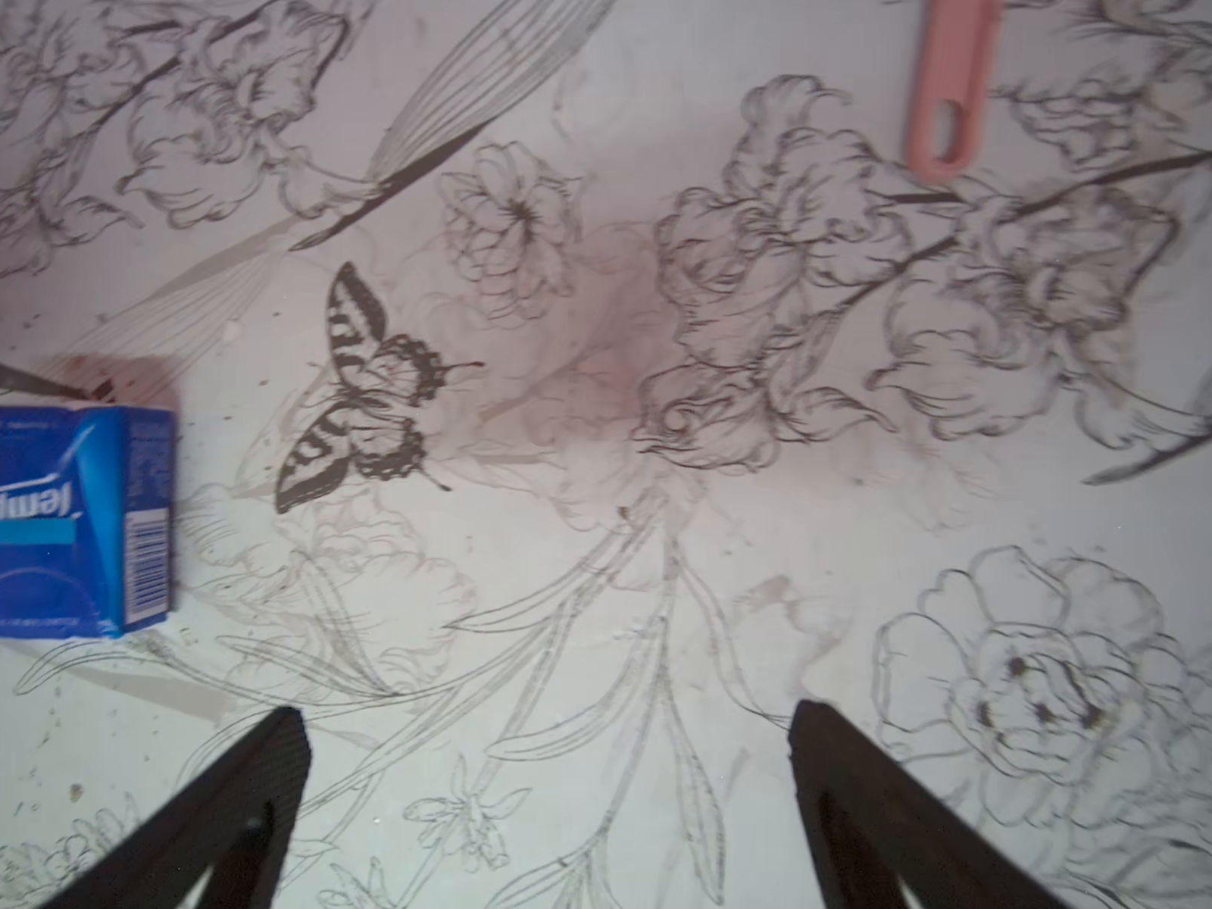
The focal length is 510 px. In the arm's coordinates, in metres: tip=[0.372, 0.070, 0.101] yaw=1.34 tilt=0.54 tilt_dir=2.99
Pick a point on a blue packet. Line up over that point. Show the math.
Blue packet: at (70, 520)
Where the gripper would land: (565, 614)
Error right in the image ≈ -0.164 m
Error up in the image ≈ 0.031 m
Image right, in the arm's axes = (cos(yaw), sin(yaw)) = (cos(1.34), sin(1.34)) = (0.229, 0.973)
Image up, in the arm's axes = (-sin(yaw), cos(yaw)) = (-0.973, 0.229)
Move = error right · image right + error up · image up = -0.164 · (0.229, 0.973) + 0.031 · (-0.973, 0.229) = (-0.068, -0.152) m
New position = tip + move = (0.372, 0.070) + (-0.068, -0.152) = (0.304, -0.082) m
Distance to move = √((-0.068)² + (-0.152)²) = 0.167 m
Lined up already (within 0.02 m)? 0.167 ≥ 0.02, so no
